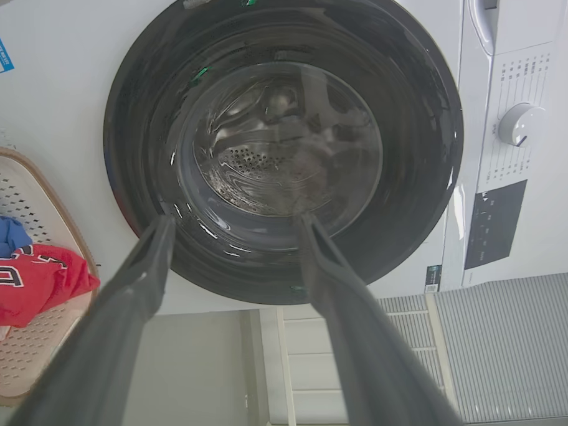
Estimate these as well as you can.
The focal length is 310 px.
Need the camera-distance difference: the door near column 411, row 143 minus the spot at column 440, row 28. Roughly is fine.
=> Approx. 6 centimeters.
